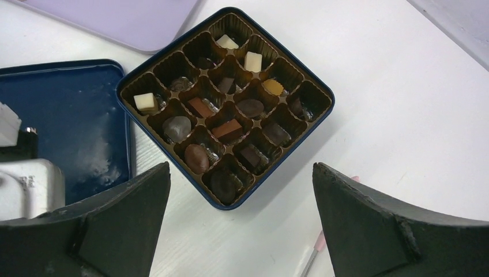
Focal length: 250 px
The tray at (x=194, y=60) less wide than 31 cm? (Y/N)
Y

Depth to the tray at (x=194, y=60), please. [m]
around 0.313 m

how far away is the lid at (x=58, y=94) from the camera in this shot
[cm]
around 31.1 cm

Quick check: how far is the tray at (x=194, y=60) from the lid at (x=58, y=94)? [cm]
around 17.7 cm

